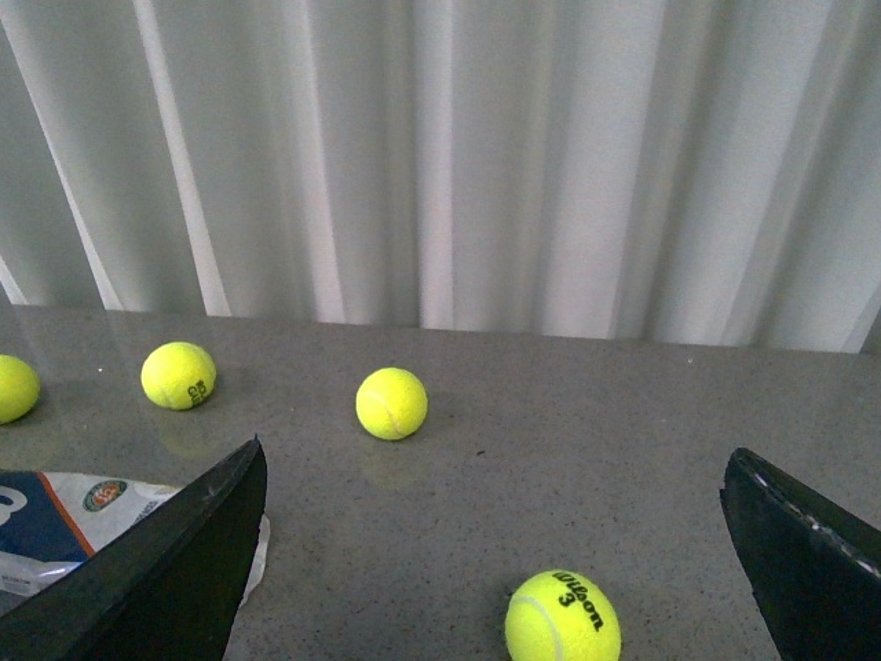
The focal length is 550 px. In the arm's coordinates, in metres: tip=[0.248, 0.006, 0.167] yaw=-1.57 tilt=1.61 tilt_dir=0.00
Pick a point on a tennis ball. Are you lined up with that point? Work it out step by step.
Tennis ball: at (560, 618)
Going straight down, the gripper lands: below the image
Offset right in the image ≈ 0.053 m
Offset up in the image ≈ 0.120 m
Image right, in the arm's axes = (cos(yaw), sin(yaw)) = (cos(-1.57), sin(-1.57)) = (0.001, -1.000)
Image up, in the arm's axes = (-sin(yaw), cos(yaw)) = (1.000, 0.001)
Move = offset right * image right + offset up * image up = 0.053 * (0.001, -1.000) + 0.120 * (1.000, 0.001) = (0.120, -0.053) m
Target = tip + move = (0.248, 0.006) + (0.120, -0.053) = (0.368, -0.047) m
Length of the move = sqrt(0.120^2 + (-0.053)^2) = 0.131 m
Lined up (within 0.02 m)? 0.131 >= 0.02, so no
